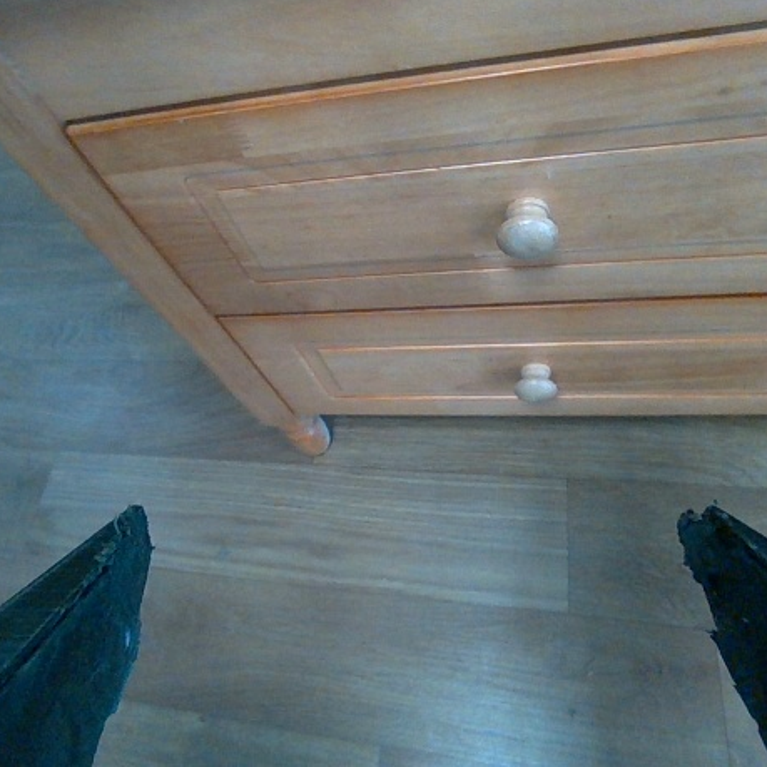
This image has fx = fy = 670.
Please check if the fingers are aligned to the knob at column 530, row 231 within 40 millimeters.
no
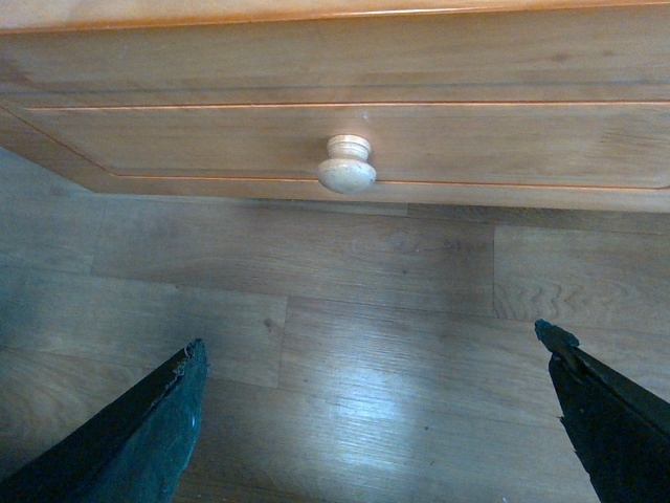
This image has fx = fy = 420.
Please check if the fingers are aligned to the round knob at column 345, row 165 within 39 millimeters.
yes
